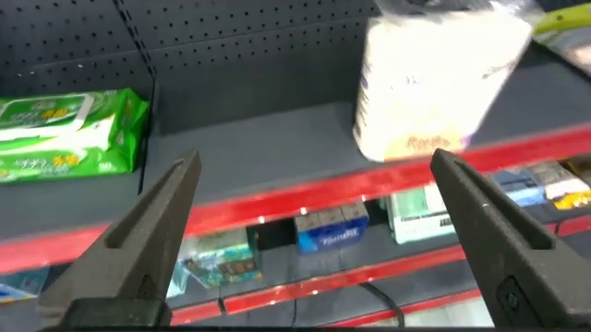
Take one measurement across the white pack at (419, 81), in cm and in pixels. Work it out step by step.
Real size ≈ 15.7 cm
Edges: (359, 81), (505, 81)
Apparent size = 505 − 359 = 146 px
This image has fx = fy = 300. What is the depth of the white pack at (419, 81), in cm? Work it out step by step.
Depth = focal length × real size / apparent size = 300 × 15.7 / 146 = 32.3 cm
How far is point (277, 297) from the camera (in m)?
0.730
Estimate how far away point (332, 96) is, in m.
0.485
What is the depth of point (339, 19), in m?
0.537
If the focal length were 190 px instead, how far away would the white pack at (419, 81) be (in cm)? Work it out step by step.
Depth = focal length × real size / apparent size = 190 × 15.7 / 146 = 20.4 cm
